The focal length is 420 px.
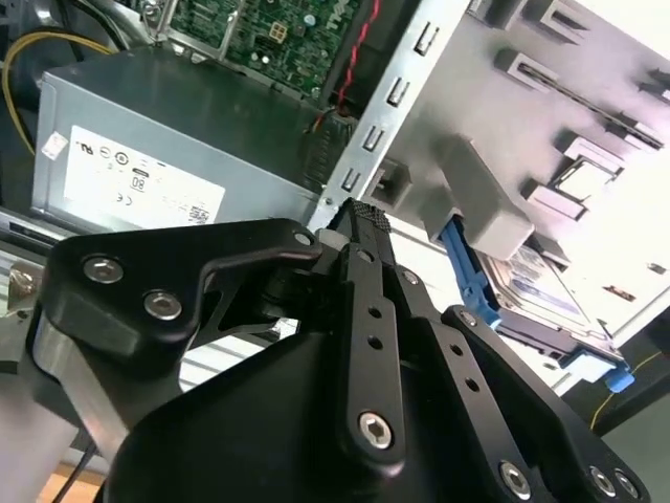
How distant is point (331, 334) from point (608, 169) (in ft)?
1.156

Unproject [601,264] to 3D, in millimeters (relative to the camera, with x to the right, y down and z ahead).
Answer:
(272, 15, 417)

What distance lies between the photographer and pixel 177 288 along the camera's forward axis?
76 millimetres

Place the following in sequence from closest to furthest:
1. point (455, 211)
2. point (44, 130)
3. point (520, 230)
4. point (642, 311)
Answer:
point (44, 130), point (520, 230), point (455, 211), point (642, 311)

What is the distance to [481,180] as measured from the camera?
27.4 centimetres

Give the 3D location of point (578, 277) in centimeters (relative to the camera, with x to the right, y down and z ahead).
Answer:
(25.4, 2.9, 42.7)

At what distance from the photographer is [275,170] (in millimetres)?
213

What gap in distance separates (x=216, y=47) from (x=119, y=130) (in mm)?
139

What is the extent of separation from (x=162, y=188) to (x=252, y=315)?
13.6 cm

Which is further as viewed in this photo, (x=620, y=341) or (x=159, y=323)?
(x=620, y=341)

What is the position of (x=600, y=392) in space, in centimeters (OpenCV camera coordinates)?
(110.7, 59.2, 170.1)

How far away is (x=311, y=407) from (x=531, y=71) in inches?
12.37

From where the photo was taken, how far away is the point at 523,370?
3.99 inches

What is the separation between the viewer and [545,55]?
0.307 m

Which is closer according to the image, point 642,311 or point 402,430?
point 402,430

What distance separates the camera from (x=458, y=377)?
83 millimetres

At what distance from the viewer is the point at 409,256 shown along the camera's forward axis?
0.419 metres

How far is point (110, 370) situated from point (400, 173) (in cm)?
30.5

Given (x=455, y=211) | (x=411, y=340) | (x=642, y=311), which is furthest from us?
(x=642, y=311)

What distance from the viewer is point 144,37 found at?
31.4 centimetres

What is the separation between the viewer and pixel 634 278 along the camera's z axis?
42.3cm

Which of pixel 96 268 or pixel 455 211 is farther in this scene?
pixel 455 211

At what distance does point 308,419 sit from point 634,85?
1.233ft
